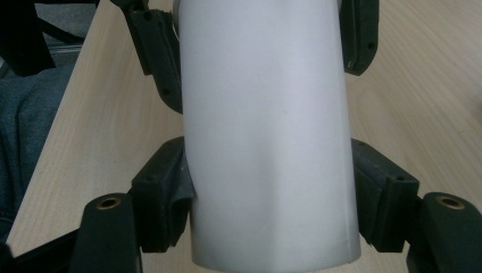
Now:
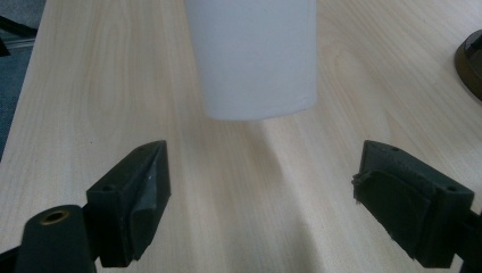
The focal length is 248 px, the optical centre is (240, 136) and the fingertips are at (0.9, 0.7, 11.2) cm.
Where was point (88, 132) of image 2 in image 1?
[112, 151]
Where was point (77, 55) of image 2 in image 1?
[112, 75]
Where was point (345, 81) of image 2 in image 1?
[365, 121]
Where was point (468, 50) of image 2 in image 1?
out of view
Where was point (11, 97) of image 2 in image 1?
[51, 107]
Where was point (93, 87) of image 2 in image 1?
[122, 107]
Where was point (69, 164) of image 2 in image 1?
[92, 181]
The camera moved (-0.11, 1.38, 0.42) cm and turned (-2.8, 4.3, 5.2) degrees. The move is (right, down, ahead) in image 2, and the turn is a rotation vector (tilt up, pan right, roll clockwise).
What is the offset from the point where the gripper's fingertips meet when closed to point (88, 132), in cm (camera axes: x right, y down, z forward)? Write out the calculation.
Same point in image 1: (112, 151)
Lens distortion: small
Without the rotation = (112, 151) rotated by (2.8, -4.3, -5.2) degrees = (89, 152)
Parallax in y = 152 - 132 = 20 px
Pixels from centre = 152 - 136 = 16 px
Depth = (focal length * move down - pixels from centre * move ahead) / parallax = (248 * 1.38 - 16 * 0.42) / 20 = (342.24 - 6.72) / 20 = 335.52 / 20 = 16.8 cm
Right of the camera = (x - centre x) * depth / focal length = (88 - 240) * 16.8 / 248 = -10.3 cm
Down from the camera = (y - centre y) * depth / focal length = (132 - 136) * 16.8 / 248 = -0.3 cm
From the fingertips = (right, down, depth) - fingertips = (-10.3, -0.3, 16.8) - (0.9, 0.7, 11.2) = (-11.2, -1.0, 5.6) cm
Is that point where the fingertips would close? no
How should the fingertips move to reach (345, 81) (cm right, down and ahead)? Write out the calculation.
Same point in image 1: (365, 121)
Lens distortion: small
Without the rotation = (365, 121) rotated by (2.8, -4.3, -5.2) degrees = (341, 99)
Parallax in y = 99 - 81 = 18 px
Pixels from centre = 99 - 136 = -37 px
Depth = (focal length * move down - pixels from centre * move ahead) / parallax = (248 * 1.38 - (-37) * 0.42) / 18 = (342.24 - (-15.54)) / 18 = 357.78 / 18 = 19.9 cm
Right of the camera = (x - centre x) * depth / focal length = (345 - 240) * 19.9 / 248 = 8.4 cm
Down from the camera = (y - centre y) * depth / focal length = (81 - 136) * 19.9 / 248 = -4.4 cm
From the fingertips = (right, down, depth) - fingertips = (8.4, -4.4, 19.9) - (0.9, 0.7, 11.2) = (7.5, -5.1, 8.7) cm
Is that point where the fingertips would close? no
